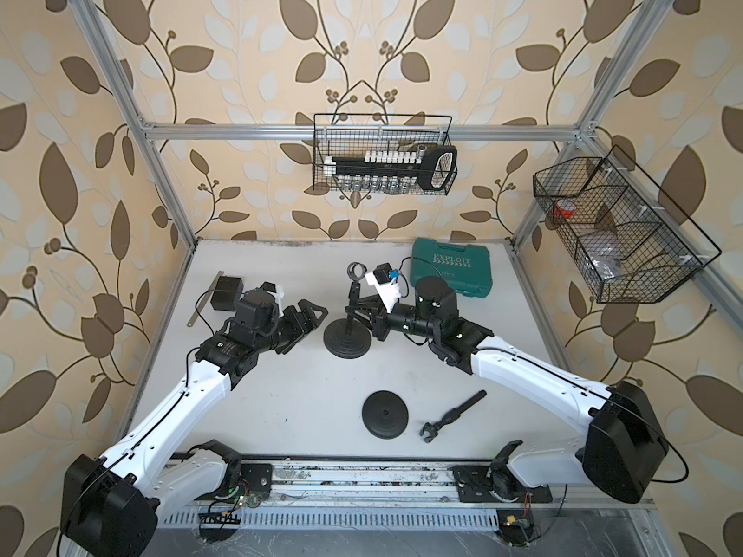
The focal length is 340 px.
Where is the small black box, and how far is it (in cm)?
(226, 287), 106.1 cm
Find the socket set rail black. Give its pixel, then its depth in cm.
(375, 171), 86.0 cm
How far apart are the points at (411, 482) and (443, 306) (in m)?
0.448
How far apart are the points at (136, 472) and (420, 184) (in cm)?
81.9
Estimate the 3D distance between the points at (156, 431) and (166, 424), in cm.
1.3
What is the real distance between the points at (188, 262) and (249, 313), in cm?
76.5
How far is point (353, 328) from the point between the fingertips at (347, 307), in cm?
7.1
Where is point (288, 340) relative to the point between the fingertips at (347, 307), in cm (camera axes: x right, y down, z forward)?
-12.0, 6.2, -6.2
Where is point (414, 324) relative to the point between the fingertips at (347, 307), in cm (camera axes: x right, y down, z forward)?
12.7, 2.6, -8.3
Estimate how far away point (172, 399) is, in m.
0.481
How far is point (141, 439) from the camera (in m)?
0.431
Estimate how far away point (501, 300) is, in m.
1.080
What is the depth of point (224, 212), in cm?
117.5
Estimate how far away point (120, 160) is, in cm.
89.1
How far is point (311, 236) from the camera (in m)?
1.244
